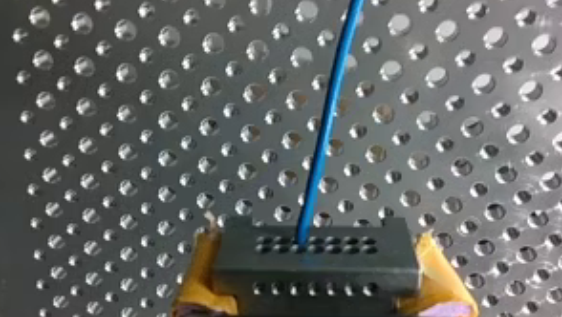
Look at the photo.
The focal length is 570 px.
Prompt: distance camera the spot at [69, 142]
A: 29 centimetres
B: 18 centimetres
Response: A

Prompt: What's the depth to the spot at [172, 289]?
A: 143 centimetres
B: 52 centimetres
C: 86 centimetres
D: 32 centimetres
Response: D

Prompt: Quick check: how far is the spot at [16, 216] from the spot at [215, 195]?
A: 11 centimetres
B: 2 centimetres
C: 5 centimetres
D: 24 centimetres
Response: A

